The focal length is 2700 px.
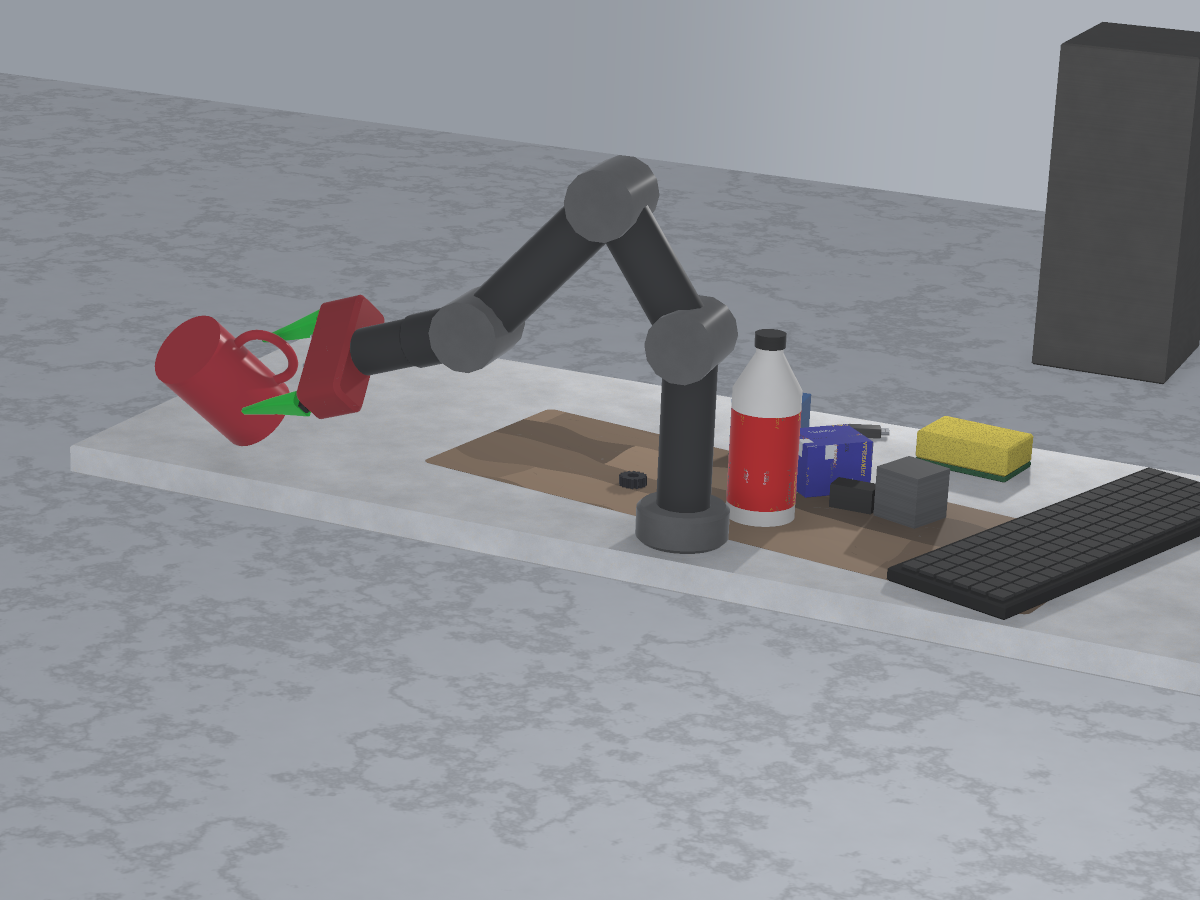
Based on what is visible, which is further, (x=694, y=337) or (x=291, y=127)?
(x=291, y=127)

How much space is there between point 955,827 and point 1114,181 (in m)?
2.302

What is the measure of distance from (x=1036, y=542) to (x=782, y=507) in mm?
242

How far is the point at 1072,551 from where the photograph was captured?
249.8 cm

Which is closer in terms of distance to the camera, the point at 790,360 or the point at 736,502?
the point at 736,502

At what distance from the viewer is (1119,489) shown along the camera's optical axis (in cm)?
267.2

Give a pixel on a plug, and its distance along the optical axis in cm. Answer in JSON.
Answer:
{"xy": [870, 430], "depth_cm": 285.0}

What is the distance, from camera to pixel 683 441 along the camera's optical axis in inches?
97.69

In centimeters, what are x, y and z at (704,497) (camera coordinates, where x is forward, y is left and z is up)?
(250.6, -9.7, -4.4)

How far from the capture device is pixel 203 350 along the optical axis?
2612mm

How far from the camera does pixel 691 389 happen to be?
8.089 feet

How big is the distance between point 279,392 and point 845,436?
56.2 centimetres

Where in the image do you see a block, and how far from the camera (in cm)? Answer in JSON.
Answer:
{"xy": [852, 495], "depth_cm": 262.6}

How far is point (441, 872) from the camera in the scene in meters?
3.472

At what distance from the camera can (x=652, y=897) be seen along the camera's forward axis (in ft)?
11.250

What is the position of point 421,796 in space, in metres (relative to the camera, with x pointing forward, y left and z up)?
(3.680, 0.243, -0.472)

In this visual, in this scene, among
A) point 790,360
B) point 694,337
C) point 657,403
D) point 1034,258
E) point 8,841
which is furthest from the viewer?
point 1034,258

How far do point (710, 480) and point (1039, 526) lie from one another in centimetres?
32.0

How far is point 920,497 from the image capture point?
2.584 m
